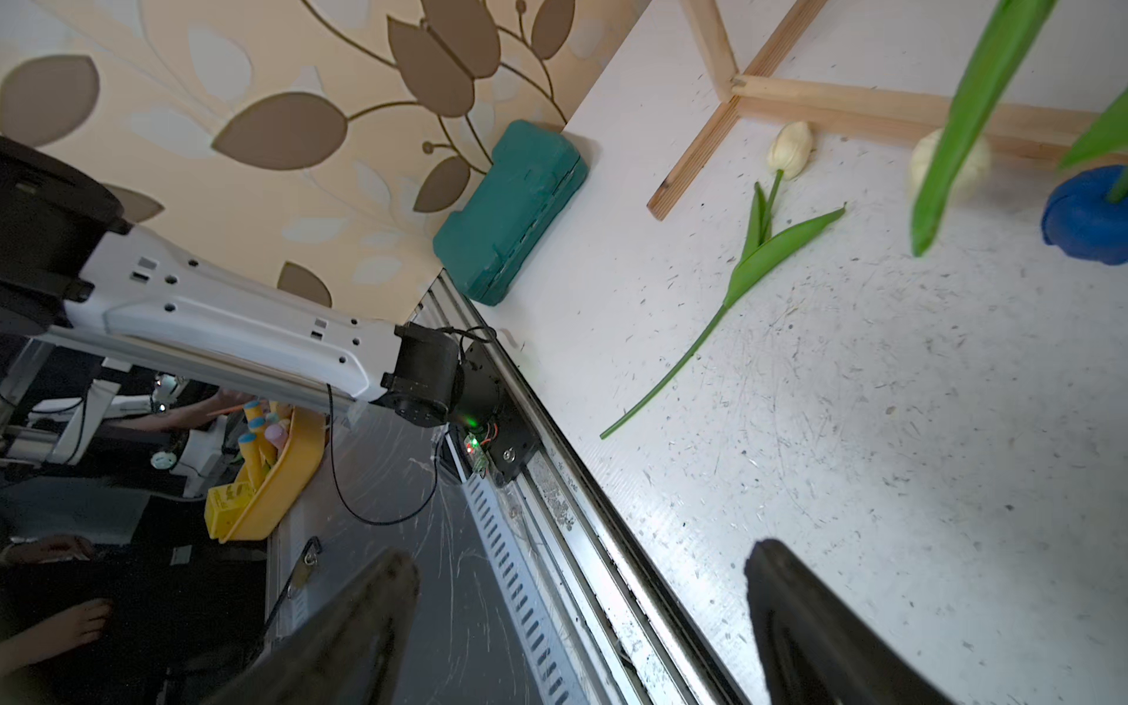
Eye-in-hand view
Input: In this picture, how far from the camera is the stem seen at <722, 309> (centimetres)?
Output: Roughly 35.0cm from the viewpoint.
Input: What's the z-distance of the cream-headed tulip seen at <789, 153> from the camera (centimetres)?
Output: Depth: 33.7cm.
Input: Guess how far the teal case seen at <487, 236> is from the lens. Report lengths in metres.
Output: Roughly 0.548m from the viewpoint.
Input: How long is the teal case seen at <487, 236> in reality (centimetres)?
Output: That's around 23.5cm.
